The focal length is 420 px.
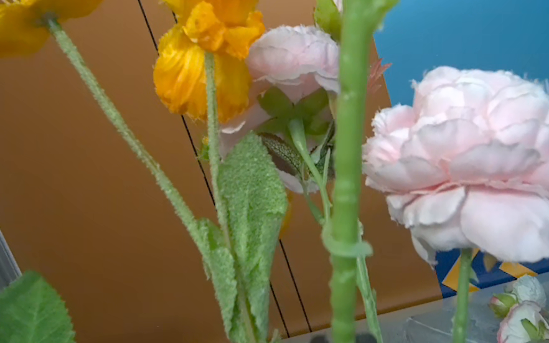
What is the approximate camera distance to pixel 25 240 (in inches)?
27.84

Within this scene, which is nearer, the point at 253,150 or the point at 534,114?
the point at 534,114

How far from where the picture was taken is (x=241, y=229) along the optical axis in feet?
0.50

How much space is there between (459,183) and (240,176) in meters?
0.07

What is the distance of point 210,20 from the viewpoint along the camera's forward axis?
0.14 metres

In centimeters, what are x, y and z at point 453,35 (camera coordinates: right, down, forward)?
(22.6, -16.0, 48.6)

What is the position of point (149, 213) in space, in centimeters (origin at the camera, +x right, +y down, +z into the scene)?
(-17.1, 5.2, 65.2)

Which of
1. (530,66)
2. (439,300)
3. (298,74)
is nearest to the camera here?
(298,74)

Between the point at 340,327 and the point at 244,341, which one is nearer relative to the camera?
the point at 340,327

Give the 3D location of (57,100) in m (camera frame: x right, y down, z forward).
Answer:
(-0.287, -0.095, 0.623)

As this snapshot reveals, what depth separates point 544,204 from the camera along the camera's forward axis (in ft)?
0.39

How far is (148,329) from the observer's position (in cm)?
71.6

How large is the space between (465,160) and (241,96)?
94 millimetres

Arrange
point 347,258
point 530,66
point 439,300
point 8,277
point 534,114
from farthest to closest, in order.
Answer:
point 8,277, point 439,300, point 530,66, point 534,114, point 347,258

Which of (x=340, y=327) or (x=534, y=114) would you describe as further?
(x=534, y=114)

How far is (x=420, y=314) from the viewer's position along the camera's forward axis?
561mm

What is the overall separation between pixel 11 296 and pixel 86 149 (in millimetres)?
529

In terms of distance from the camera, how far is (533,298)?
44.9 centimetres

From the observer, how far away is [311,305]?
65.0cm

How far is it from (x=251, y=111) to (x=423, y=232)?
0.09 m

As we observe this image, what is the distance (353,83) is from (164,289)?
668 millimetres

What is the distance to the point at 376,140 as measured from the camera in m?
0.14
